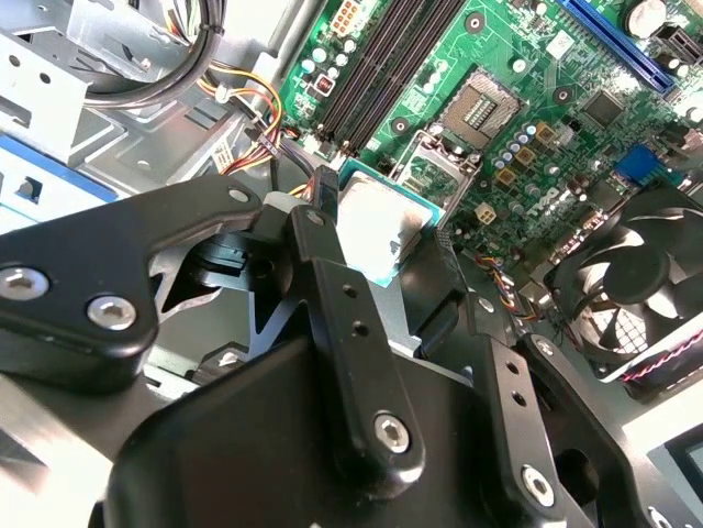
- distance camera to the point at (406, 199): 14.6 cm.
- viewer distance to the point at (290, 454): 6.1 cm.
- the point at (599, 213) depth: 31.9 cm.
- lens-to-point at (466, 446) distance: 7.9 cm.
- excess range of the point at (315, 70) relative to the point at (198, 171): 6.8 cm.
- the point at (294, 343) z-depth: 8.0 cm.
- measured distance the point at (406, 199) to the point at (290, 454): 10.1 cm.
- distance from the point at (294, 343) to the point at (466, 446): 3.6 cm.
